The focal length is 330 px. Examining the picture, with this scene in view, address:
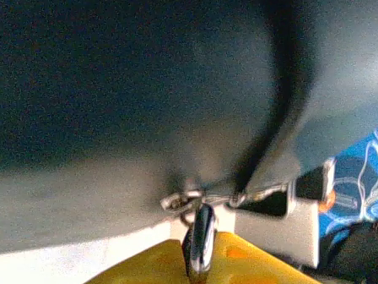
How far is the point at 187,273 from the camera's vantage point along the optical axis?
0.238 ft

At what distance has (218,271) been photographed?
73 millimetres

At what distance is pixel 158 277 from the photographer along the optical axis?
2.83 inches

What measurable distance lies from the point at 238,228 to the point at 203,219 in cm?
14.9

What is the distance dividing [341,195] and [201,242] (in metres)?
0.60

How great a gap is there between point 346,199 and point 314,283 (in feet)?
1.97

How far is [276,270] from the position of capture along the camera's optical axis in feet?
0.24

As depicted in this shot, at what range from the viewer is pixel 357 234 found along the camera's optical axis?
0.807 ft

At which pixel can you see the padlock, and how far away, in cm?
(200, 238), 7.2 cm

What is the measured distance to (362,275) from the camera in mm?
229

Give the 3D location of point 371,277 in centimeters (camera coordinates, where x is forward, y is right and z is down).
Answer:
(22.7, 12.5, 9.3)

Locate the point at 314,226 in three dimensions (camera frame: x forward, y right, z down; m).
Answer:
(0.199, 0.075, 0.051)

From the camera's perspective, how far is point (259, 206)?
0.20 meters

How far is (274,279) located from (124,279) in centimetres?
3.2

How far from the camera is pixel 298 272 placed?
72 millimetres
